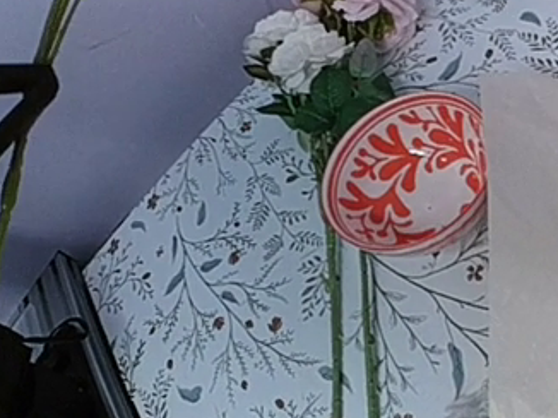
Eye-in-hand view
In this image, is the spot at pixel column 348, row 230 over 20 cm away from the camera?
yes

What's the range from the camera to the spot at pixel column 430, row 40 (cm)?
47.5

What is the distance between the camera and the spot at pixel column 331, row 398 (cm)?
36.0

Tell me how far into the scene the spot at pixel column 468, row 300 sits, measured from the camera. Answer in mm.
337

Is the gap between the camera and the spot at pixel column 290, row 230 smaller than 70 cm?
yes

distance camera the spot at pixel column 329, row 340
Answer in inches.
15.1

